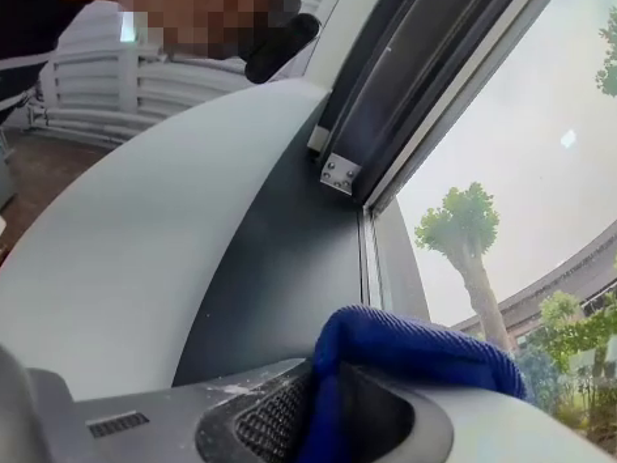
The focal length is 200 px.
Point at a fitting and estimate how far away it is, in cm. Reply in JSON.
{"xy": [337, 174], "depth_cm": 23.9}
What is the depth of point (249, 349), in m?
0.107
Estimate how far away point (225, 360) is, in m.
0.099
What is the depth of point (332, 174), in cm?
23.8
